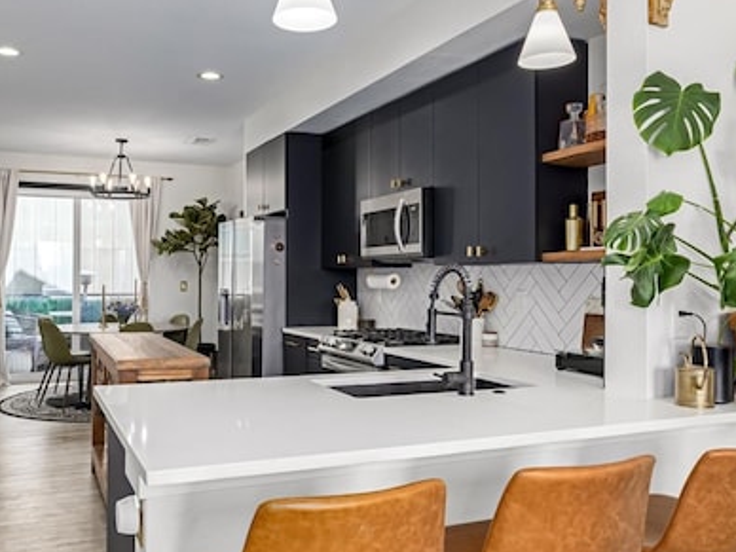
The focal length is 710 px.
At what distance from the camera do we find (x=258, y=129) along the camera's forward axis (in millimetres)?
5969

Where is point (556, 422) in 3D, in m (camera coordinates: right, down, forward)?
(0.50, 0.39, 1.93)

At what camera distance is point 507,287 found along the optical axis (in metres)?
3.96

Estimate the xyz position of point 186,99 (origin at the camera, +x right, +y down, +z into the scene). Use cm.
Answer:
(-143, -139, 552)

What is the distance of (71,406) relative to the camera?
6.56 metres

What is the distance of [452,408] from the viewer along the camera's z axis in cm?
208

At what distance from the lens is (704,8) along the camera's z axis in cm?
246

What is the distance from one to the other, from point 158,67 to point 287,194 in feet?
4.22

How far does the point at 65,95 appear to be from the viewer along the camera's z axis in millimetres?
5374

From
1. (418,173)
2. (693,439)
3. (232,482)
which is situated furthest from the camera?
(418,173)

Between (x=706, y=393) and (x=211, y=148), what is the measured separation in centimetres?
638

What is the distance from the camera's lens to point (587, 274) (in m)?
3.42

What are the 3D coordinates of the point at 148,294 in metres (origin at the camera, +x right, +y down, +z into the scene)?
(-2.67, 0.23, 8.49)

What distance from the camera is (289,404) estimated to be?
2.07 m

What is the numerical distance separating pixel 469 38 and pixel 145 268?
242 inches

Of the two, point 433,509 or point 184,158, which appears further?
point 184,158

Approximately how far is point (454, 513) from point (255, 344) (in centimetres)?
350

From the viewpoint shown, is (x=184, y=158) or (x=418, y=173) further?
(x=184, y=158)

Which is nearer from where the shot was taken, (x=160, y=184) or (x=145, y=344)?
(x=145, y=344)

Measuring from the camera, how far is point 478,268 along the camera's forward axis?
4.22 metres

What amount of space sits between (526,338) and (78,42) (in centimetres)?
312

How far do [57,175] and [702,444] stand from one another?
24.7 feet

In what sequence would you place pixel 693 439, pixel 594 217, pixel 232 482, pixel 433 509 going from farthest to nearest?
pixel 594 217, pixel 693 439, pixel 232 482, pixel 433 509
